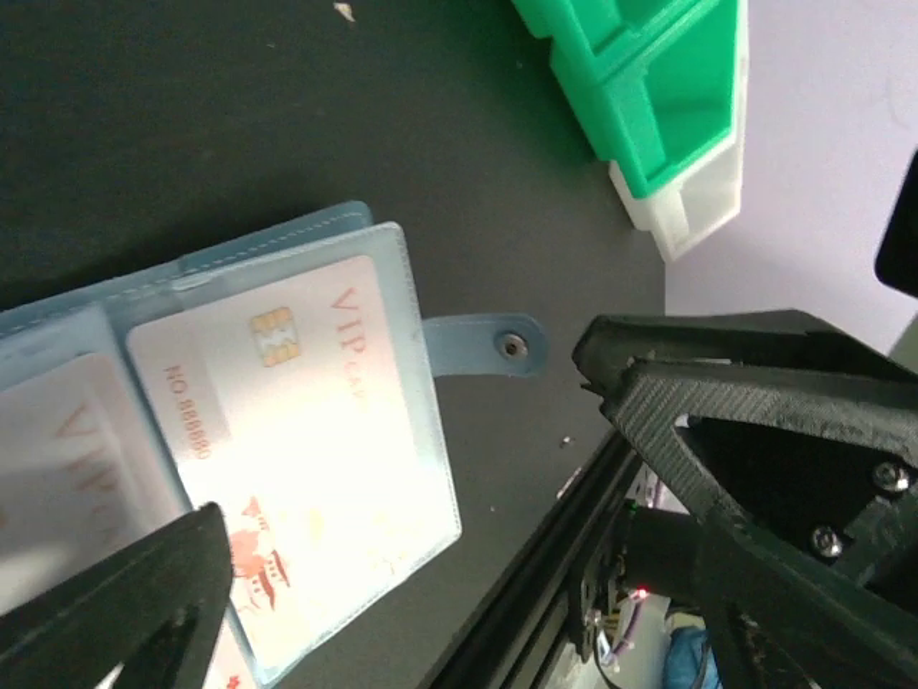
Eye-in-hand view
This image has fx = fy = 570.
Grasp planning: width of the thin edge-on plastic card @ (x=289, y=383)? Measure in cm. Answer: 6.2 centimetres
What's the z-distance of the thin edge-on plastic card @ (x=289, y=383) from the camera? Measure in cm. Answer: 11.6 centimetres
